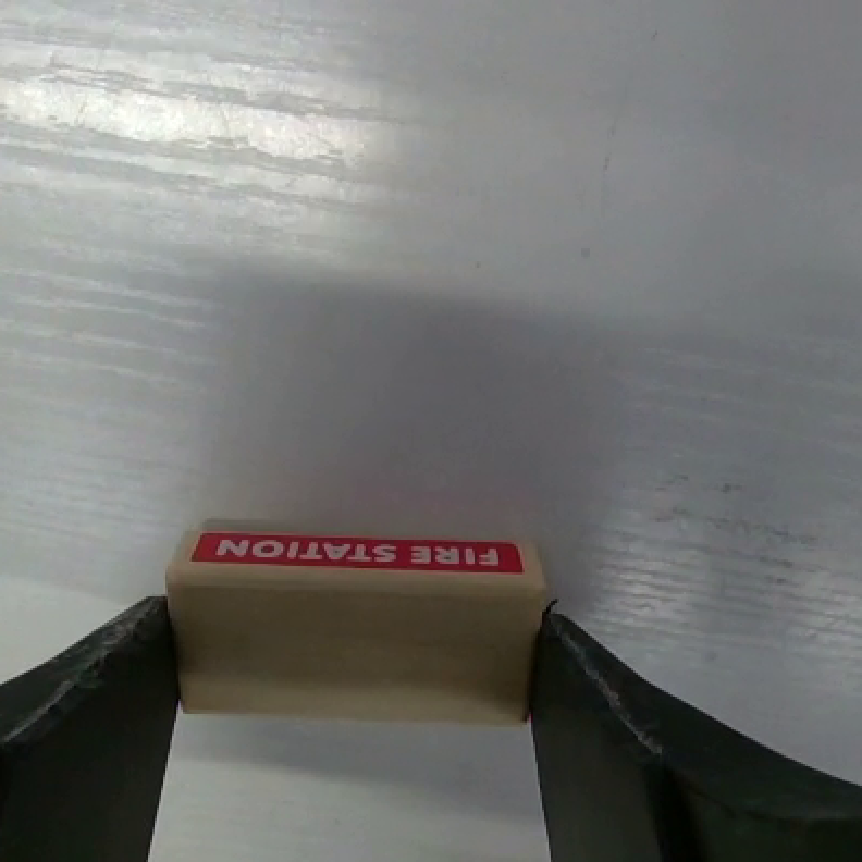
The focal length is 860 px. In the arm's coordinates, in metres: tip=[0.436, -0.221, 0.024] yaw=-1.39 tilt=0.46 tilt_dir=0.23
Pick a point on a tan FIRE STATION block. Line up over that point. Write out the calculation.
Tan FIRE STATION block: at (351, 627)
Going straight down, the gripper lands at: (355, 626)
Offset right in the picture ≈ 0.000 m
Offset up in the picture ≈ 0.008 m
Picture right, in the arm's axes = (cos(yaw), sin(yaw)) = (cos(-1.39), sin(-1.39)) = (0.180, -0.984)
Picture up, in the arm's axes = (-sin(yaw), cos(yaw)) = (0.984, 0.180)
Move = offset right × picture right + offset up × picture up = 0.000 × (0.180, -0.984) + 0.008 × (0.984, 0.180) = (0.008, 0.001) m
Goal = tip + move = (0.436, -0.221) + (0.008, 0.001) = (0.444, -0.220) m
Length of the move = √(0.008² + 0.001²) = 0.008 m
Lined up before the move (within 0.02 m)? 0.008 < 0.02, so yes
